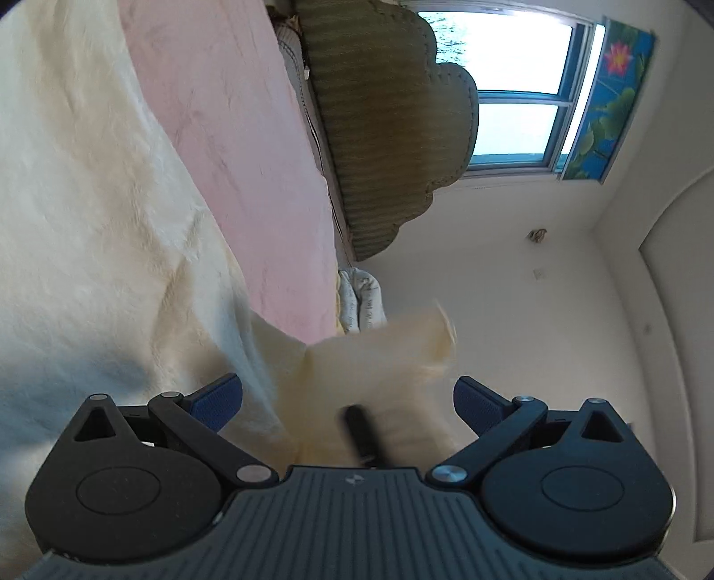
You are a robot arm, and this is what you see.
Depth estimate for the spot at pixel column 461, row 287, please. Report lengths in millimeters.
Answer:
2271
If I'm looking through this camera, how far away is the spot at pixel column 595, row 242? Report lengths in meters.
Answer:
2.276
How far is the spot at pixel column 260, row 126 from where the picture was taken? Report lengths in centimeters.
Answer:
34.6
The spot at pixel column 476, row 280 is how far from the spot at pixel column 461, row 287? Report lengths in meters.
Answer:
0.128
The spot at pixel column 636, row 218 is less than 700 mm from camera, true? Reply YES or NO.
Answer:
NO
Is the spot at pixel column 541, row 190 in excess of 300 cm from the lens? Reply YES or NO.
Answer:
NO
